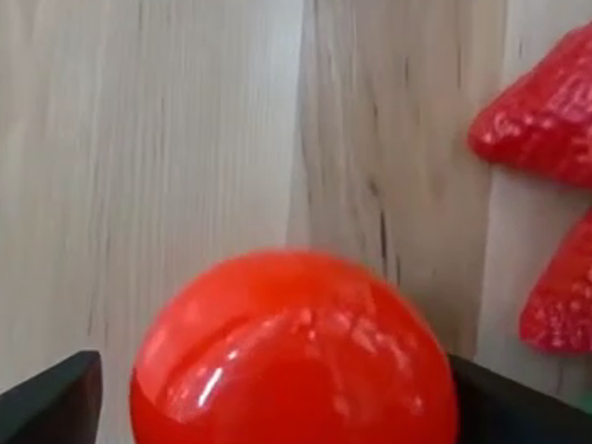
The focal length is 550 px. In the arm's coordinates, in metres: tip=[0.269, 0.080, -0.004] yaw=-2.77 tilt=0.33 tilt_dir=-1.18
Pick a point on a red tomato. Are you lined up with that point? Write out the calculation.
Red tomato: at (292, 409)
Where the gripper would land: (275, 381)
Error right in the picture ~ 0.001 m
Error up in the picture ~ 0.002 m
Picture right, in the arm's axes = (cos(yaw), sin(yaw)) = (cos(-2.77), sin(-2.77)) = (-0.932, -0.363)
Picture up, in the arm's axes = (-sin(yaw), cos(yaw)) = (0.363, -0.932)
Move = error right * picture right + error up * picture up = 0.001 * (-0.932, -0.363) + 0.002 * (0.363, -0.932) = (0.000, -0.002) m
Target = tip + move = (0.269, 0.080) + (0.000, -0.002) = (0.269, 0.078) m
Length of the move = sqrt(0.000**2 + (-0.002)**2) = 0.002 m
Lined up (within 0.02 m)? 0.002 < 0.02, so yes
